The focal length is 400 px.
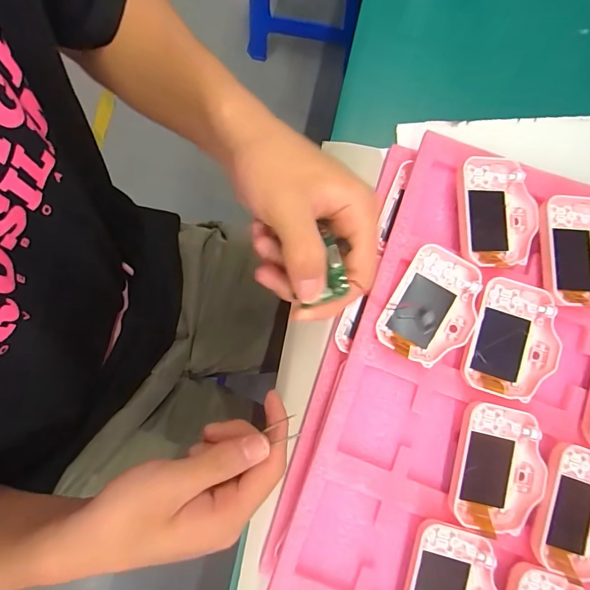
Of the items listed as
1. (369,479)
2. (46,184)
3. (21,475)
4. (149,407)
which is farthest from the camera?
(149,407)

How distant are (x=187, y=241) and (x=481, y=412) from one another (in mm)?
382

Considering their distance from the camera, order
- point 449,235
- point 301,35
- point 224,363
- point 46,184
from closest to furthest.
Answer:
point 46,184, point 449,235, point 224,363, point 301,35

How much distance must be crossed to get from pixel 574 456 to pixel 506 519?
2.60 inches

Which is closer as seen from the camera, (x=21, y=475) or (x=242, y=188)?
(x=242, y=188)

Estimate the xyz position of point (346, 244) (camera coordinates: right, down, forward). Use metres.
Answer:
(0.031, -0.030, 0.234)

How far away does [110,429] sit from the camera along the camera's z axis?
413mm

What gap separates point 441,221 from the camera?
1.048ft

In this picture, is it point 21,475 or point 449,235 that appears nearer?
point 449,235

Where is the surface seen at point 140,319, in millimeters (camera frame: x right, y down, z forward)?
(-176, 28, 451)

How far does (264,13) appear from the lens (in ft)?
3.33

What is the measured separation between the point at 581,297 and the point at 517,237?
0.06m

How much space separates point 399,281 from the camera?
1.004 ft

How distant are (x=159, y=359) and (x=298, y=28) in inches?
37.81

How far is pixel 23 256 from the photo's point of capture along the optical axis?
25.6 cm

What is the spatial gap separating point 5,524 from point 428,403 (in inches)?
11.94

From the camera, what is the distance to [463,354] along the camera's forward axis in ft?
0.97

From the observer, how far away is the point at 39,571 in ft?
0.77

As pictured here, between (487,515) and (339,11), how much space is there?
140.5 cm

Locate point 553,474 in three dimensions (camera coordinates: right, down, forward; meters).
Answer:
(0.184, 0.128, 0.282)

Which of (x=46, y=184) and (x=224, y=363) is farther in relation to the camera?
(x=224, y=363)

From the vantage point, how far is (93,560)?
9.04 inches

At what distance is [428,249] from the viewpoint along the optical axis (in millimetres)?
300
